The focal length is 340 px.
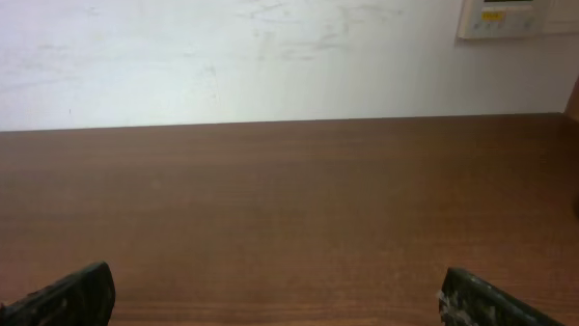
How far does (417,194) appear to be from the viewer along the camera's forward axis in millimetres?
424

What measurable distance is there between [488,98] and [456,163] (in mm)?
229

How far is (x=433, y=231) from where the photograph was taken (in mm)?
366

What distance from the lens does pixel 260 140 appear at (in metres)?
0.56

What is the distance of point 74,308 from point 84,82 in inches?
24.00

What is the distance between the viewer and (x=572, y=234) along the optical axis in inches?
14.21

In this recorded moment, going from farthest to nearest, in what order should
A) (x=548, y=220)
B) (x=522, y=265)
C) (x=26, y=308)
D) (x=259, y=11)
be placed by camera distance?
1. (x=259, y=11)
2. (x=548, y=220)
3. (x=522, y=265)
4. (x=26, y=308)

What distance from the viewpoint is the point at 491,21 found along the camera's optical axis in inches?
21.91

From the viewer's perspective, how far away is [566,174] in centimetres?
46.3

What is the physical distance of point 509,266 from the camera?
323 mm

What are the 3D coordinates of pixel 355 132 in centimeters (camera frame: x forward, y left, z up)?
(58.4, -11.3, 5.3)

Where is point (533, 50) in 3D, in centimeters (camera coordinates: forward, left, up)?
(59.3, -42.6, 19.7)

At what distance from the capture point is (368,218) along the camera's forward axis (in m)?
0.39

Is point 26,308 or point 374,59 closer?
point 26,308

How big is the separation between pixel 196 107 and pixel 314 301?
1.416 ft

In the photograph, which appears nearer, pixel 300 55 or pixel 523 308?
pixel 523 308

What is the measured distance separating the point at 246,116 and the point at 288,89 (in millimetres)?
93

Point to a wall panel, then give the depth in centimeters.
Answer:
(532,3), 54.6 centimeters
